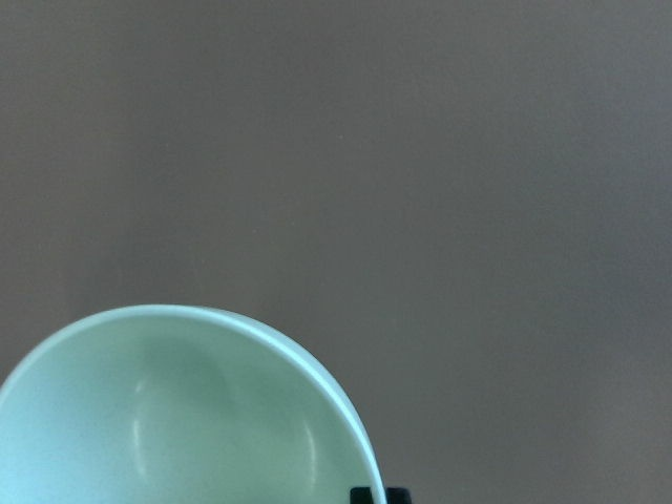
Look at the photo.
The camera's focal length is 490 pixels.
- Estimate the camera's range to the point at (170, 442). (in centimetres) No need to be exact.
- 18 centimetres.
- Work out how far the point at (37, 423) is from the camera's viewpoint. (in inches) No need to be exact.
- 7 inches.
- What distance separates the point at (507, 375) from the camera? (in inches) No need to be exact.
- 8 inches.
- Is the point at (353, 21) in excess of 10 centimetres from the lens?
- Yep.
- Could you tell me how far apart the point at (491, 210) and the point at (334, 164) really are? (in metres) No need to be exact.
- 0.07 metres.
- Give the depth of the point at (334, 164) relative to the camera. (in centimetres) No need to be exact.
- 22 centimetres.
